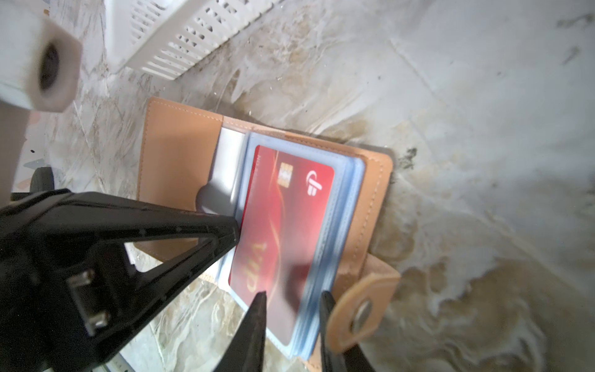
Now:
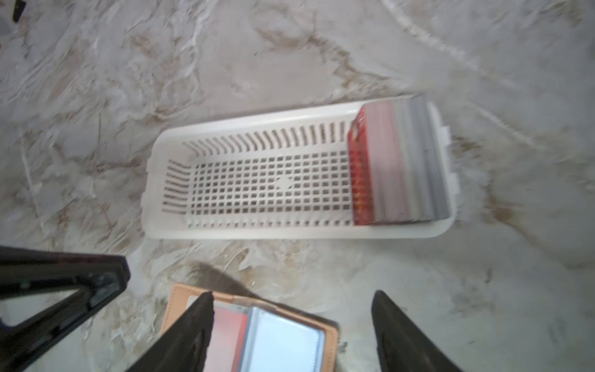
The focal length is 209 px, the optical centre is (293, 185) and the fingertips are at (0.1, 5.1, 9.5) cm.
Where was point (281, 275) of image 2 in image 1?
[286, 82]
